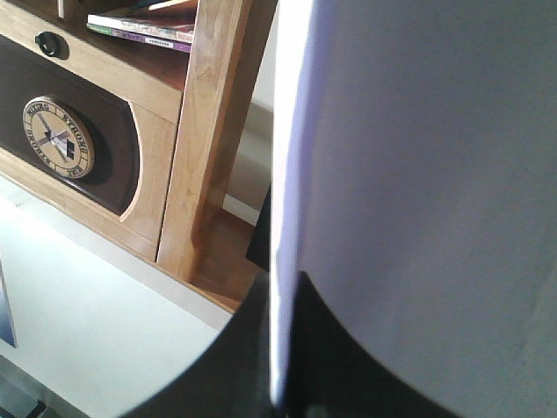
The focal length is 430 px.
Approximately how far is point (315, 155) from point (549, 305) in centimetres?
16.3

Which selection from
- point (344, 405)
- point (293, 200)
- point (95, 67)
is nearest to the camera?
point (344, 405)

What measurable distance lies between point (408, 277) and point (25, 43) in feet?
2.218

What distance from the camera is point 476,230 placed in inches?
8.75

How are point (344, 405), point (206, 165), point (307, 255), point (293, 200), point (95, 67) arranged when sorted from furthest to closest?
point (206, 165) > point (95, 67) > point (307, 255) > point (293, 200) > point (344, 405)

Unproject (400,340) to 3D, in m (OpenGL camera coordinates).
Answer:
(0.067, -0.072, -0.241)

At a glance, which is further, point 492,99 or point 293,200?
point 492,99

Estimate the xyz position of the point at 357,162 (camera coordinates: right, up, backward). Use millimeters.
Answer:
(43, 26, -235)

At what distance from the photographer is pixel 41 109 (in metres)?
0.721

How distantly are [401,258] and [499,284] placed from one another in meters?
0.066

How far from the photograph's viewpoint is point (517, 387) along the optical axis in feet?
0.881

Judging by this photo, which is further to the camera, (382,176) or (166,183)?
(166,183)

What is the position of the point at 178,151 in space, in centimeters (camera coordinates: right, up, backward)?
(-15.2, 8.8, -65.8)

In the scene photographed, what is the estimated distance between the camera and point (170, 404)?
0.201ft

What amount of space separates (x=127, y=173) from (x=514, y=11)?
1.861 feet

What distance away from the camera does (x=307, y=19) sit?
0.429 feet

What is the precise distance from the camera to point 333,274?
0.233 m

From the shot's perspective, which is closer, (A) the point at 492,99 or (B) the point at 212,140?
(A) the point at 492,99

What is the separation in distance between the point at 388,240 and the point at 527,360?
12.3cm

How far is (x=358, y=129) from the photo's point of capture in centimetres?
23.5

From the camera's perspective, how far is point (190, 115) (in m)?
0.607

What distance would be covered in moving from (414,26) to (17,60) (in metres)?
0.669

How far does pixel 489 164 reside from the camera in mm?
218
